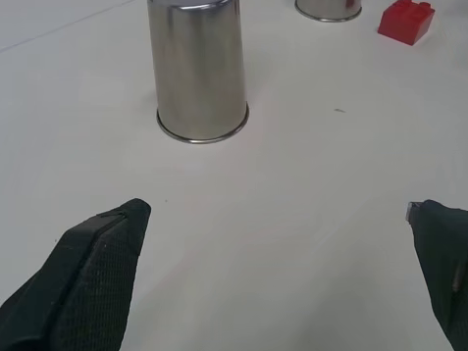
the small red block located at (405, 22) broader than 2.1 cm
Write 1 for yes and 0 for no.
1
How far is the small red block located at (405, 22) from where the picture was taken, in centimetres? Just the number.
29.5
